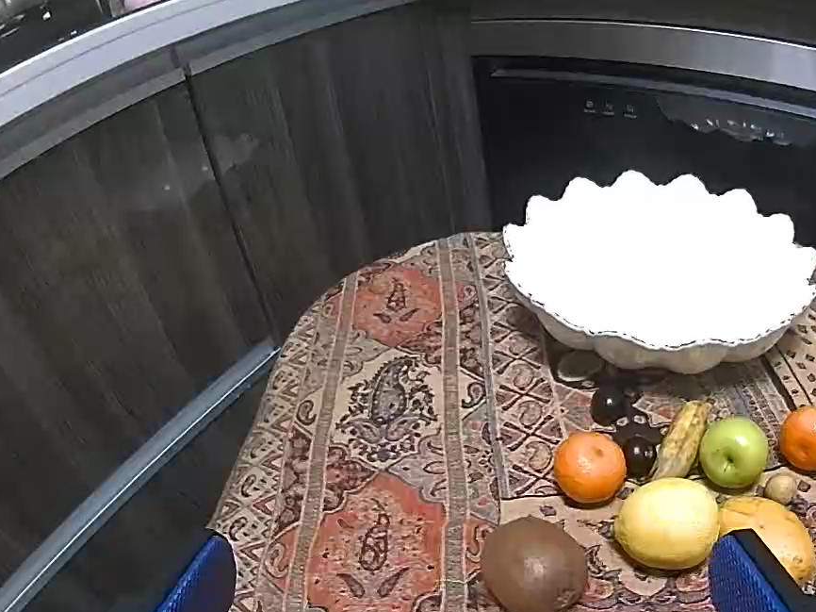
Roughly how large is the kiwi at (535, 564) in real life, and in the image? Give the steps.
Real span ~ 5.4 cm
Endpoints: (498, 602), (567, 533)
Span in pixels = sqrt((567 - 498)**2 + (602 - 533)**2) = 98 px
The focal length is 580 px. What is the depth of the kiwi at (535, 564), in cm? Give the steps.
Depth = focal length * real span / span in pixels = 580 * 5.4 / 98 = 32.0 cm
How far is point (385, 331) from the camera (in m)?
0.549
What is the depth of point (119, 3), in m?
0.591
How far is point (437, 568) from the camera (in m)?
0.353
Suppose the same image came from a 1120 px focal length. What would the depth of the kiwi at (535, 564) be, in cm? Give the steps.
Depth = focal length * real span / span in pixels = 1120 * 5.4 / 98 = 61.7 cm
